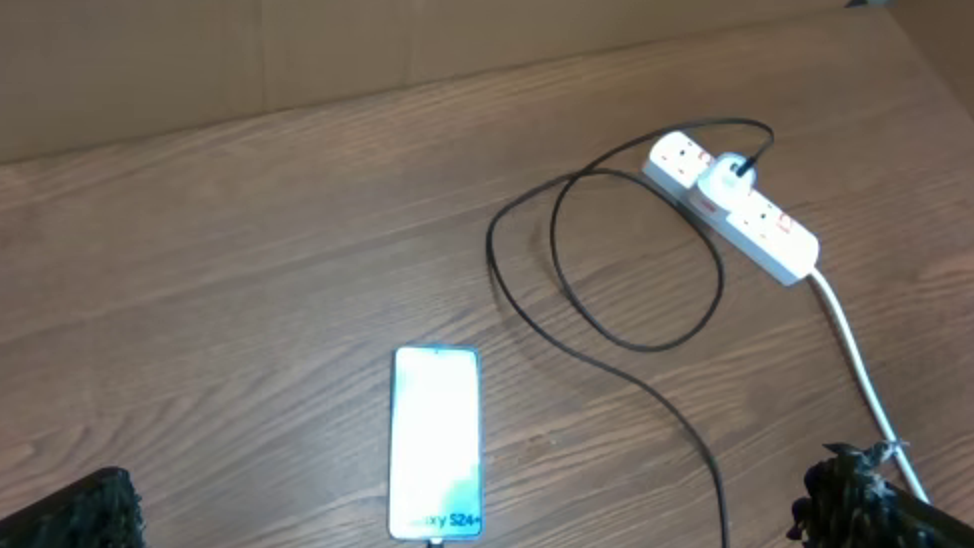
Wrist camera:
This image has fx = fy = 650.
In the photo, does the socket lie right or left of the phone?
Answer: right
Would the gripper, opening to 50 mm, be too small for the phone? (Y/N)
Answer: Y.
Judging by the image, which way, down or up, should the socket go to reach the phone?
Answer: down
